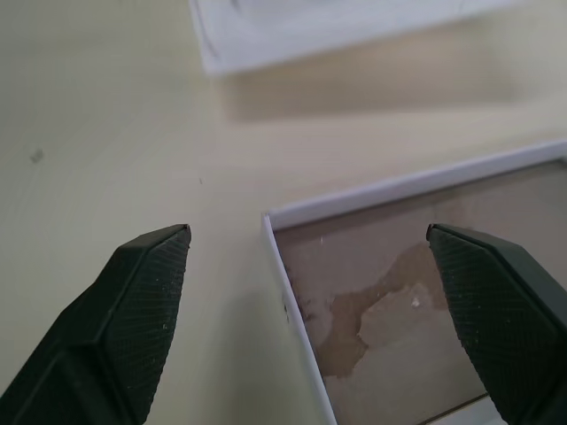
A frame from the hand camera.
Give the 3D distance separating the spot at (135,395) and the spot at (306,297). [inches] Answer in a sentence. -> The real-world distance between the spot at (135,395) and the spot at (306,297) is approximately 3.2 inches.
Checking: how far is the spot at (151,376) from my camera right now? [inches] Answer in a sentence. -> The camera is separated from the spot at (151,376) by 2.8 inches.
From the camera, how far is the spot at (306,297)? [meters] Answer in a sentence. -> Looking through the camera, the spot at (306,297) is about 0.135 meters away.
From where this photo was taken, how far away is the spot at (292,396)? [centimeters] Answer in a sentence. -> The depth of the spot at (292,396) is 12.0 centimeters.
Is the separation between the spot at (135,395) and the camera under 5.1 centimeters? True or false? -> False.
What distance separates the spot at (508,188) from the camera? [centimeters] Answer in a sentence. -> Measured from the camera, the spot at (508,188) is 17.4 centimeters away.
